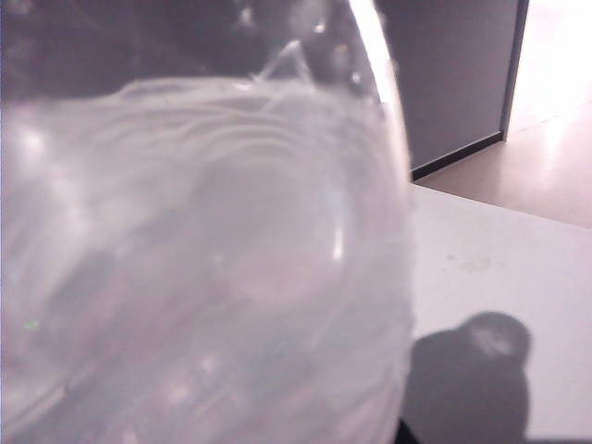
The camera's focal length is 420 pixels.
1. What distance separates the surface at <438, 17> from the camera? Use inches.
64.2
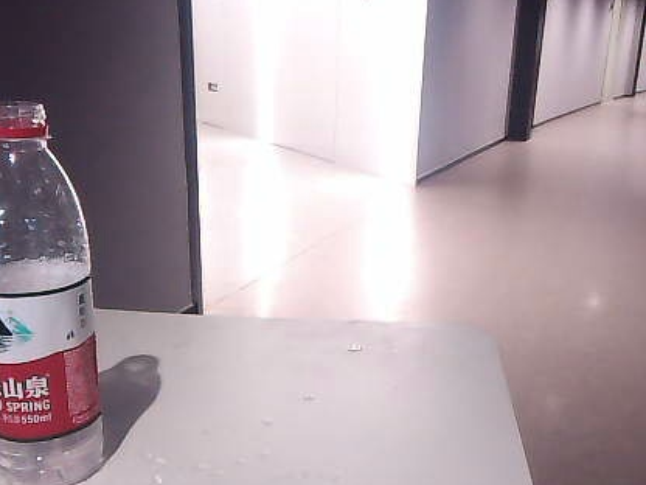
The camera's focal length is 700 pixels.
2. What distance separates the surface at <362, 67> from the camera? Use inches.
227.5
